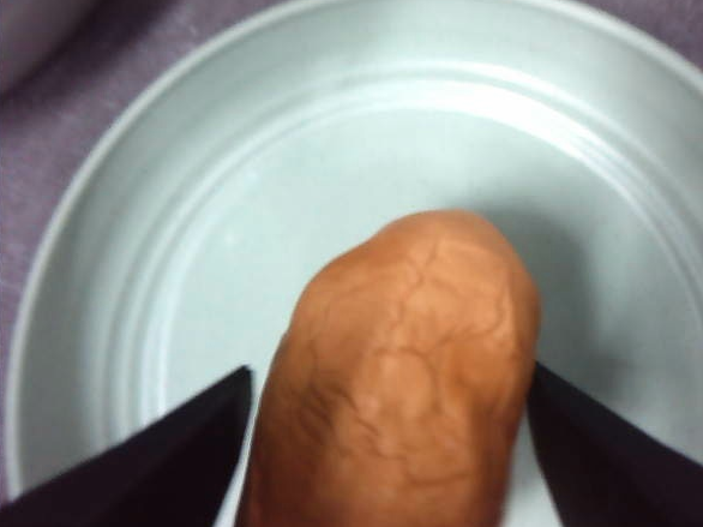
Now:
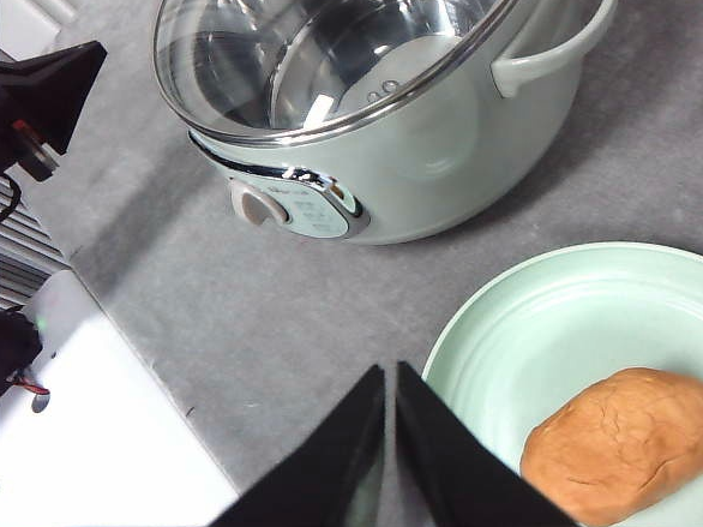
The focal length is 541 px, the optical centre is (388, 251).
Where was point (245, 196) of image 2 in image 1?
out of view
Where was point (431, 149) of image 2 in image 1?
out of view
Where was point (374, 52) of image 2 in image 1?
out of view
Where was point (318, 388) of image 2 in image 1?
out of view
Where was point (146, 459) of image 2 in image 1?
out of view
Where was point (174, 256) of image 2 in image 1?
out of view
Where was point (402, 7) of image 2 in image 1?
out of view
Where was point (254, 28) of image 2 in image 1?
out of view
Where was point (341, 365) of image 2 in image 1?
out of view
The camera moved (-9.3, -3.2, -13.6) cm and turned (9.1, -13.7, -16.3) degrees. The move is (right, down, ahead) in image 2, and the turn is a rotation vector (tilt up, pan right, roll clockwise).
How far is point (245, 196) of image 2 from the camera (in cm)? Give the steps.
Match in image 1: out of view, so can't triangulate
Depth ≈ 30.6 cm
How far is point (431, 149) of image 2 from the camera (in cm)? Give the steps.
Match in image 1: out of view, so can't triangulate
Depth ≈ 27.0 cm
